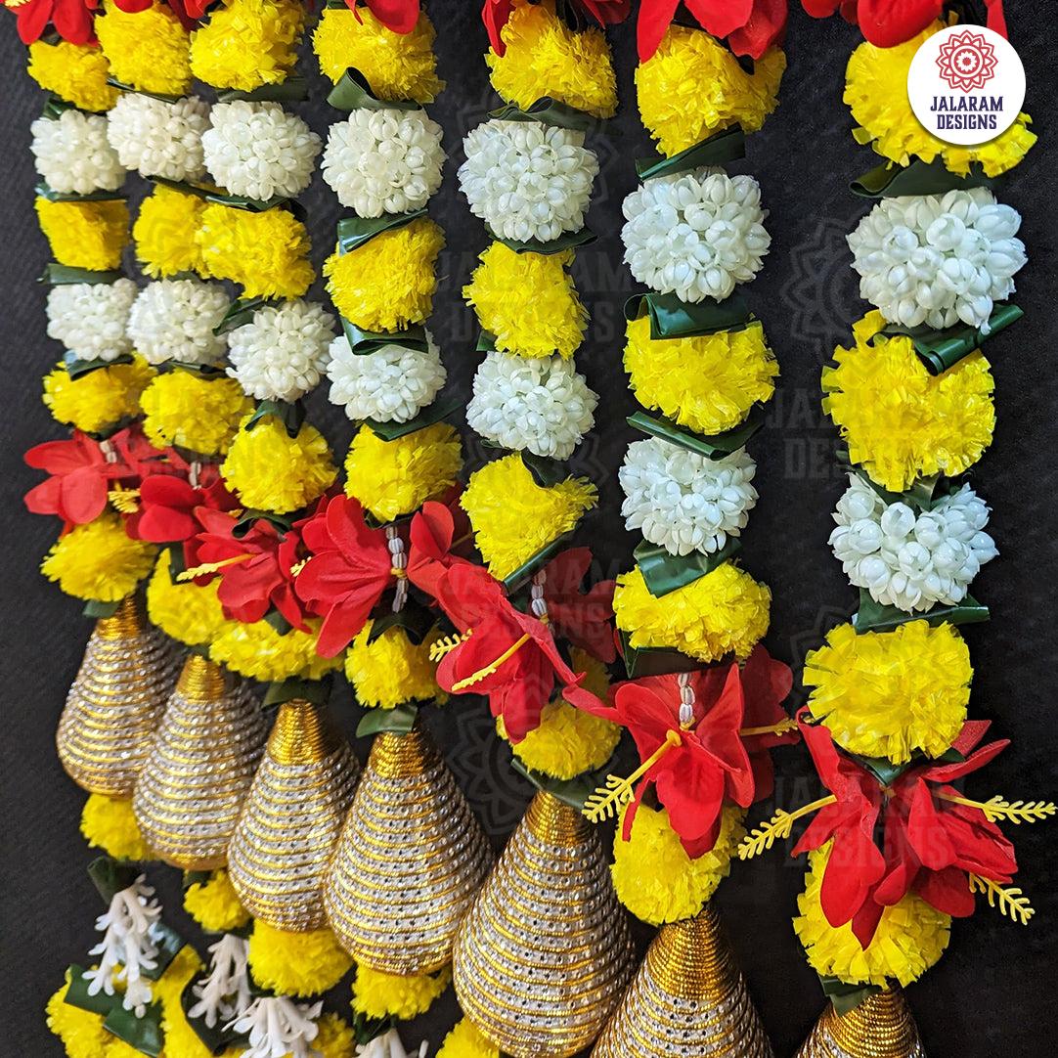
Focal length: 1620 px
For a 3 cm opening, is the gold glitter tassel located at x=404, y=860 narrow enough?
No.
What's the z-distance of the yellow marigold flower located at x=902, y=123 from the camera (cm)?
48.4
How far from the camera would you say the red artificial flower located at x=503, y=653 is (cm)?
58.7
